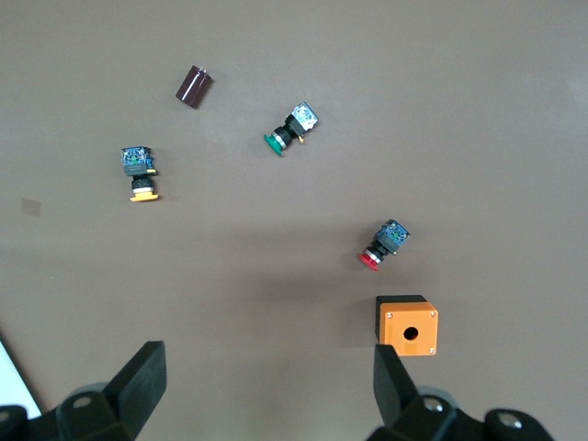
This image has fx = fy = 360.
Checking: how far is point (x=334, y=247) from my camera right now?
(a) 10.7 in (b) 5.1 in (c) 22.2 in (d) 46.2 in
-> c
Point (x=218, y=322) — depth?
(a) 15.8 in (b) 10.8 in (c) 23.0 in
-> c
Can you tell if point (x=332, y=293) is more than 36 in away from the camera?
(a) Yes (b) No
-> b
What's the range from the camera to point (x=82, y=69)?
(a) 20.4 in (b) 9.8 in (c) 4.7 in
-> a
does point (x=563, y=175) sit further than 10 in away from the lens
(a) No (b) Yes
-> b
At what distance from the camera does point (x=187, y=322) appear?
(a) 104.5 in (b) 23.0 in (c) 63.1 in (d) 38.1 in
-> b
